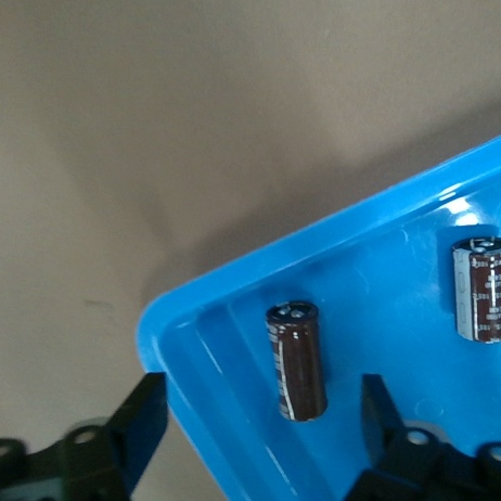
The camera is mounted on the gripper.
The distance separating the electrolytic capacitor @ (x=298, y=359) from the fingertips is 2.3 in.
